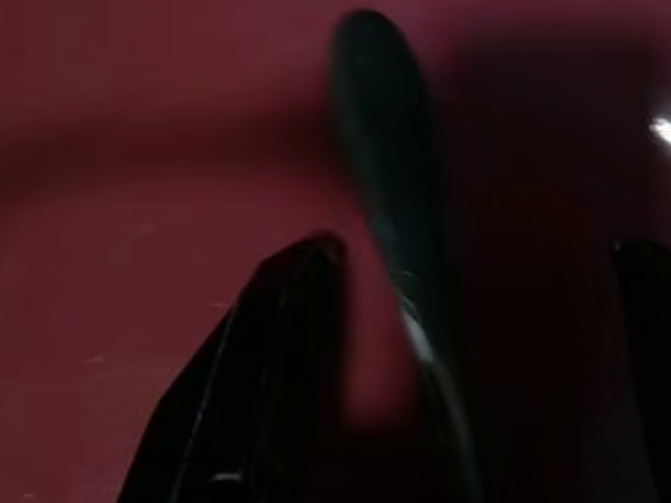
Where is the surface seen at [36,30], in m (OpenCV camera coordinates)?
(-0.050, -0.037, 0.124)

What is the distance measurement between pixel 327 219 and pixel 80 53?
0.053 m

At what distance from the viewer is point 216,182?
11.6 cm

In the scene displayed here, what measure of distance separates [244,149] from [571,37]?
59 mm

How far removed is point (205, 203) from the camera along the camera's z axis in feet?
0.378

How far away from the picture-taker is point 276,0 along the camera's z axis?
0.386 feet

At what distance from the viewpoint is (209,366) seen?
82 millimetres

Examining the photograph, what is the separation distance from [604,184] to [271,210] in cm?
5.4

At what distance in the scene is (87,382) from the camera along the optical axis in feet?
0.358

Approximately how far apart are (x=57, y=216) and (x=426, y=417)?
0.219 ft

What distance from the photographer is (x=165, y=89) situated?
0.395ft

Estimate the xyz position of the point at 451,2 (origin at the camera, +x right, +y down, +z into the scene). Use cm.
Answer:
(1.9, -4.2, 11.6)

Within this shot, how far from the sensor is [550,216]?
113 millimetres

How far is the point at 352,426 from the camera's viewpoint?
0.107m

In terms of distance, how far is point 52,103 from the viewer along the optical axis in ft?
0.411

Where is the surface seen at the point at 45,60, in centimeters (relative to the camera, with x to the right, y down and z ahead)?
(-4.9, -3.2, 12.4)

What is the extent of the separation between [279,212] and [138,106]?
0.031m

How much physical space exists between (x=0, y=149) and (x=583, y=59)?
0.324ft
